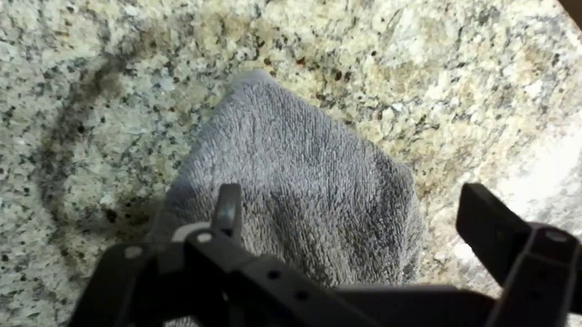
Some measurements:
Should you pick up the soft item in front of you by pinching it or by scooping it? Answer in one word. Pinching
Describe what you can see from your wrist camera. A piece of soft, fuzzy grey fabric lies on a pale stone surface speckled with brown and black. Black gripper parts reach in along the bottom of the view, covering part of the fabric. Light glares off the stone on the right.
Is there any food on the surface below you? No, none is visible.
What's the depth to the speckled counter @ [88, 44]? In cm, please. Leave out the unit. 24.4
